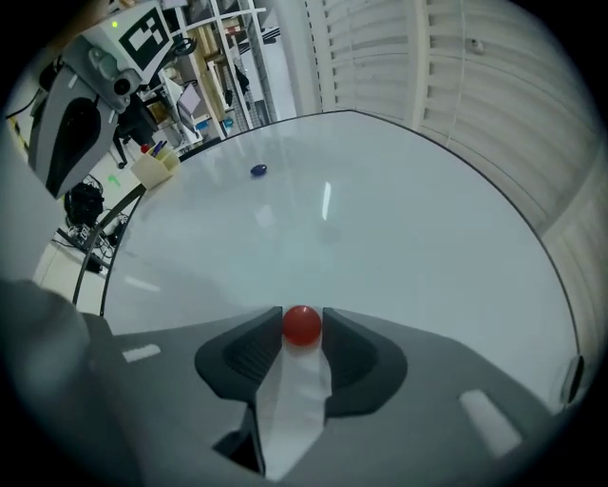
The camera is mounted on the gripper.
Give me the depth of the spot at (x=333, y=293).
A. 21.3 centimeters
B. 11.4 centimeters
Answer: B. 11.4 centimeters
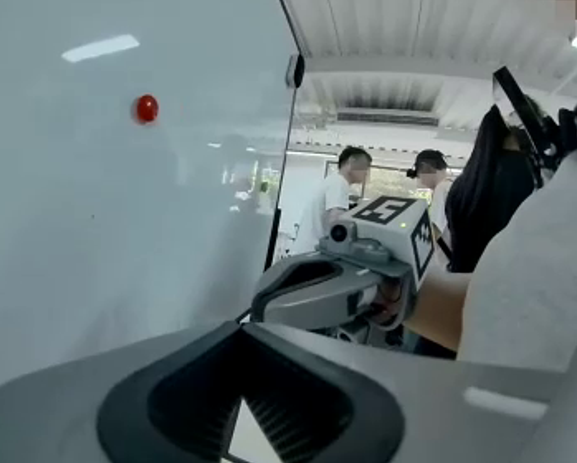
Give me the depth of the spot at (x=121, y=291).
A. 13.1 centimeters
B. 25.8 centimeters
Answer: B. 25.8 centimeters
